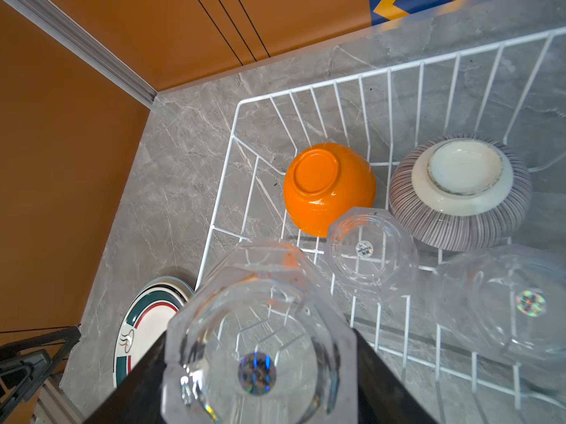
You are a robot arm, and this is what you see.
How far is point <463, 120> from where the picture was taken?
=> Looks like 30.4 centimeters.
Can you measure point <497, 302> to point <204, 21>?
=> ~57.7 centimeters
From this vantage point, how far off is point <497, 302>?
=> Estimated at 16.3 centimeters.
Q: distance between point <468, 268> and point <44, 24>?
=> Close to 81.5 centimeters.
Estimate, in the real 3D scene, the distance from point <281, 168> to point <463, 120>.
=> Close to 23.9 centimeters.
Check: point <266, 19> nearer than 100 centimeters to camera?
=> yes
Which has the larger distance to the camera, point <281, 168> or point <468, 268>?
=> It would be point <281, 168>.
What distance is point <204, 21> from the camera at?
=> Depth: 45.0 centimeters.
